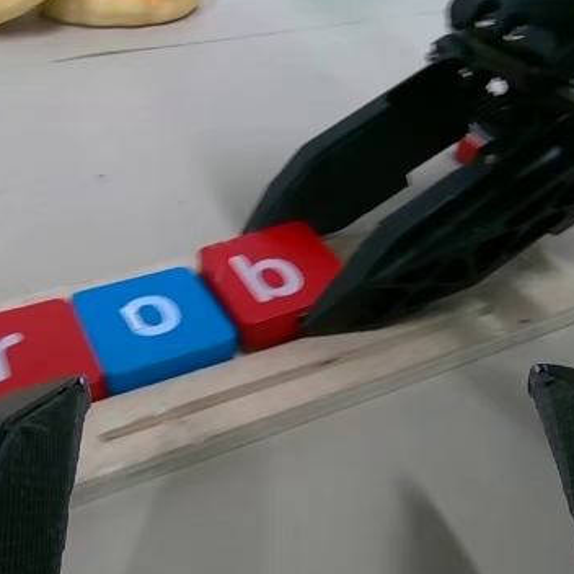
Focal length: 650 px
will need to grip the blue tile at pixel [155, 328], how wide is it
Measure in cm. 3.1 cm
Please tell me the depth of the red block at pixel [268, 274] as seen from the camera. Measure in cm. 16.1 cm
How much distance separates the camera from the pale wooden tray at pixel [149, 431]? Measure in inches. 5.4 in
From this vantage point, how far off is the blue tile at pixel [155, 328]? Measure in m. 0.151 m
